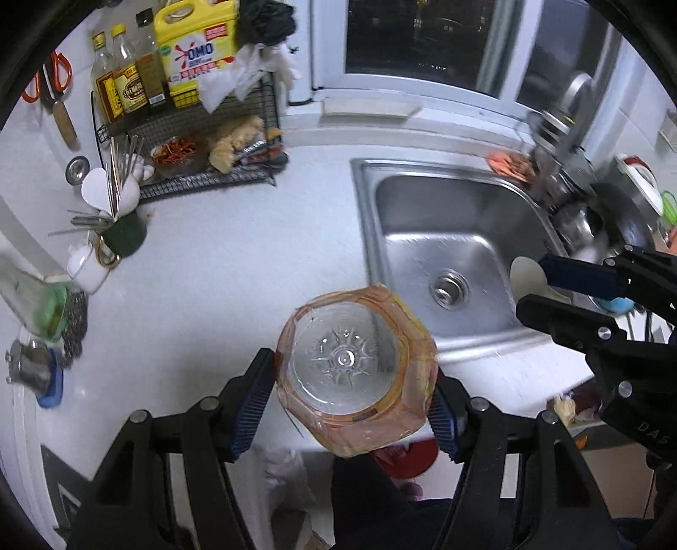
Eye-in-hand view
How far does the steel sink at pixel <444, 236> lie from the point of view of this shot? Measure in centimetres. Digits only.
63.0
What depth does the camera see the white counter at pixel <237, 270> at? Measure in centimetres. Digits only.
34.8
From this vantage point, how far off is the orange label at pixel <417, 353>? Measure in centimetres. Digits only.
9.2
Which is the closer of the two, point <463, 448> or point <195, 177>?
point <463, 448>
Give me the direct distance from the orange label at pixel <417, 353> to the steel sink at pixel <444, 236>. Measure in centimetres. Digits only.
60.7
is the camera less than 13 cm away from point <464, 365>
no
